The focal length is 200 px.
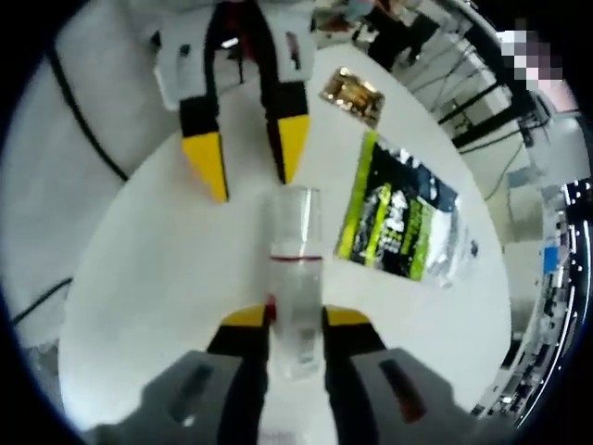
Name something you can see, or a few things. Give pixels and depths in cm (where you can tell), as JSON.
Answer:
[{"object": "clear bottle", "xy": [295, 278]}, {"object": "gold packet", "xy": [350, 91], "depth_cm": 16.2}, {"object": "green pouch", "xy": [398, 222], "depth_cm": 15.0}, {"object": "white table", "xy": [139, 278], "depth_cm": 10.3}]

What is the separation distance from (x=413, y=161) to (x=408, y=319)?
0.509 feet

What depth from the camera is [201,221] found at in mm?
119

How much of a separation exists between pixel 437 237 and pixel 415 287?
0.057m

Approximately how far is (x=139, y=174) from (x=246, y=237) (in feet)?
0.333

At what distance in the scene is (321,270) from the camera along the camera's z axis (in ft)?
0.359

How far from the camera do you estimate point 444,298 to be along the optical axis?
159 millimetres

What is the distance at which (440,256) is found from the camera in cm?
16.0

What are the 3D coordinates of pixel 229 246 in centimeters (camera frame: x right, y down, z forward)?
(-4.5, 1.6, 12.1)

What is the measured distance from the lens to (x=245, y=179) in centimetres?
12.9

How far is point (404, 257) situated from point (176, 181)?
0.191 meters

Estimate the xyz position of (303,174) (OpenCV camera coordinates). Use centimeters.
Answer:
(0.5, -3.4, 13.9)

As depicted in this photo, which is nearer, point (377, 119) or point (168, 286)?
point (168, 286)

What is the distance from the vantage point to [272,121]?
103 mm

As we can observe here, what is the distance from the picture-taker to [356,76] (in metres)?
0.168

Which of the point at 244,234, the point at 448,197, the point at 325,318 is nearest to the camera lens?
the point at 325,318

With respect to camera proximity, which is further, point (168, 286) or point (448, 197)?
point (448, 197)

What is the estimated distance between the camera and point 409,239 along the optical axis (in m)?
0.151
